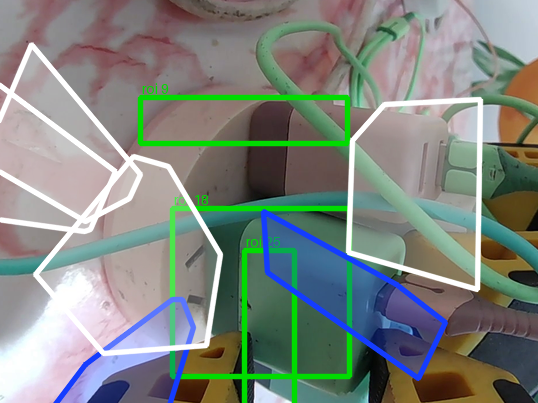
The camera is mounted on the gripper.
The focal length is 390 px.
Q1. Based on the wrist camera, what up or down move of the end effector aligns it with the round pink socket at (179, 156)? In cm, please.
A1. Up 3.8 cm

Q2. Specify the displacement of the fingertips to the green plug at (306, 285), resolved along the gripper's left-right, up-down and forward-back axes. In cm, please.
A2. Right 0.5 cm, up 2.1 cm, back 0.2 cm

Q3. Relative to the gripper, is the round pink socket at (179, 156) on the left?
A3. Yes

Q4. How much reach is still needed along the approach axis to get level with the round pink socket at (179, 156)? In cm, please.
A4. 2.6 cm

